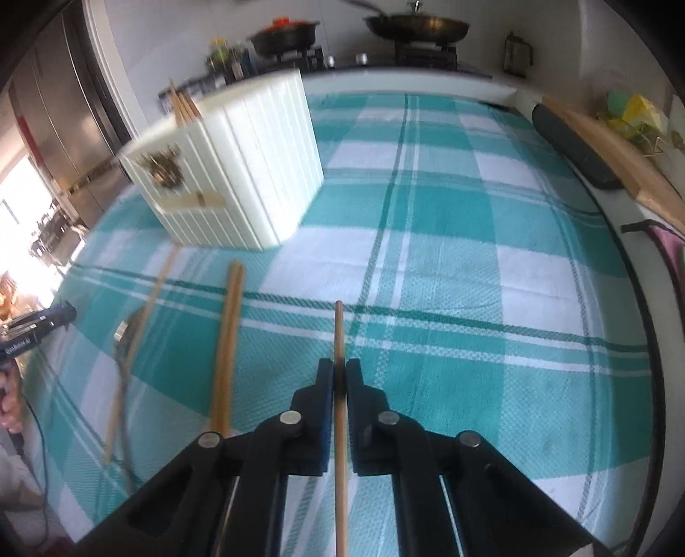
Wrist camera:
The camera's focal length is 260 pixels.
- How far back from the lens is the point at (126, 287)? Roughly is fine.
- Roughly 23cm.
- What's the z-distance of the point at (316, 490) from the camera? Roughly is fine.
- The camera is 11cm from the point at (316, 490).
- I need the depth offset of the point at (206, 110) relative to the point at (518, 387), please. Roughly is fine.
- 9cm farther.
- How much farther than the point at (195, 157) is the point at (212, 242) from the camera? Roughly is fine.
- 9cm farther.
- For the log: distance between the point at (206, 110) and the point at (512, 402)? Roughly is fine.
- I'd say 37cm.
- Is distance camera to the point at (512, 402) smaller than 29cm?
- yes
